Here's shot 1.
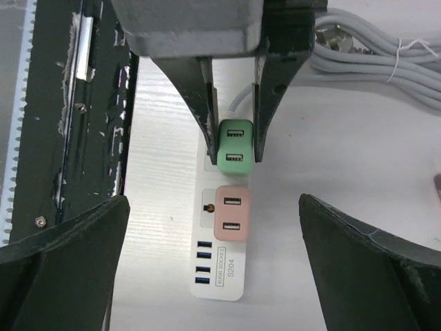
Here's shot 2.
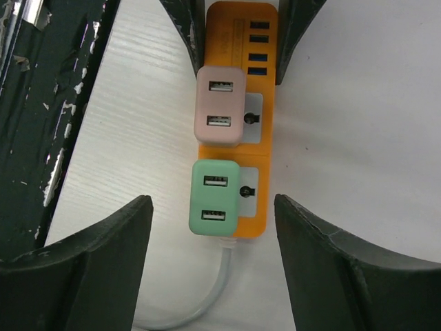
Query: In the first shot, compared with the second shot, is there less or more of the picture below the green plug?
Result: more
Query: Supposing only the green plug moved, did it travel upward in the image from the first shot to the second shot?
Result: no
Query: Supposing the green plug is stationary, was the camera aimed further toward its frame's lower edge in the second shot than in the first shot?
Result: no
